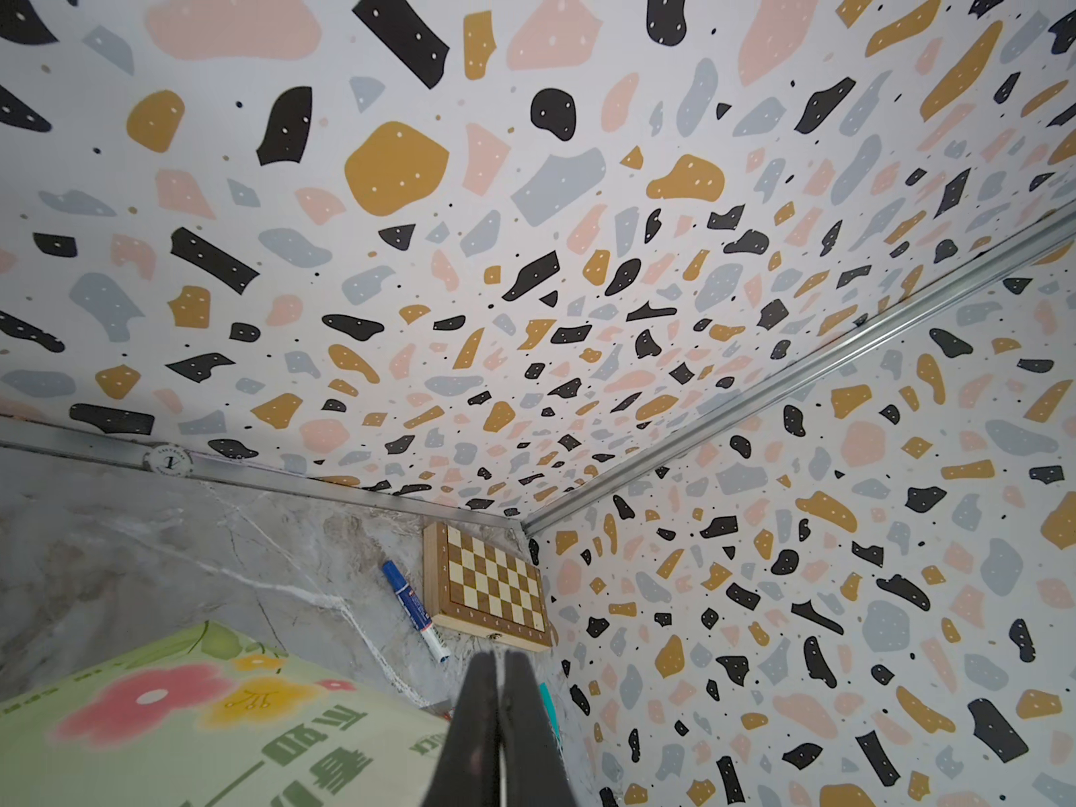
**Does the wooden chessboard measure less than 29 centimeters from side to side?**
yes

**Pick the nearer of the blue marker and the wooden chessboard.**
blue marker

